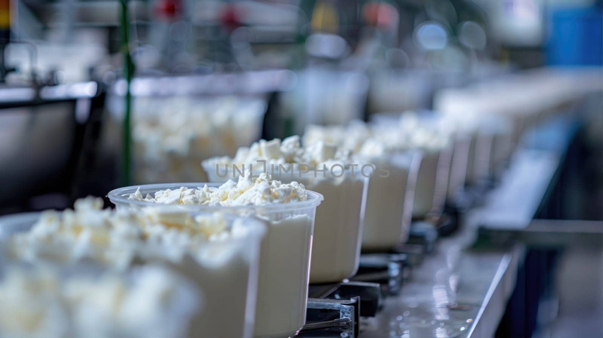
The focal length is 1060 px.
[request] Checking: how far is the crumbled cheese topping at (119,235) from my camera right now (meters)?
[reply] 0.467 m or so.
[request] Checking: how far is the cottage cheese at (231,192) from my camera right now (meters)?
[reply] 0.584 m or so.
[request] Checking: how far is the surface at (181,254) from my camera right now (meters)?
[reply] 0.478 m or so.
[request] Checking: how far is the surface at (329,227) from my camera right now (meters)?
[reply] 0.693 m or so.
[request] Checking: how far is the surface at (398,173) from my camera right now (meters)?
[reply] 0.831 m or so.
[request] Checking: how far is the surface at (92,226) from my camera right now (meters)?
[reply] 0.469 m or so.
